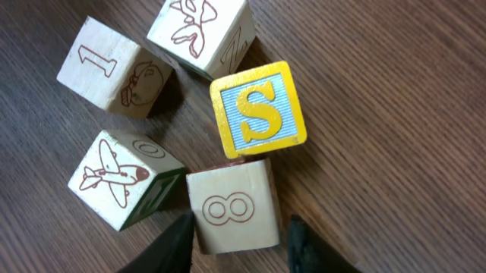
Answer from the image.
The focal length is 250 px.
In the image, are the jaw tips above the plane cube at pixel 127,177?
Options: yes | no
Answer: no
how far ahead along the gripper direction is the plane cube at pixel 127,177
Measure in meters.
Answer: 0.009 m.
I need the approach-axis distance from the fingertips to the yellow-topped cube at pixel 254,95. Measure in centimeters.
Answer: 1.4 cm.
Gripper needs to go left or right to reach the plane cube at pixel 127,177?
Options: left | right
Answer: left
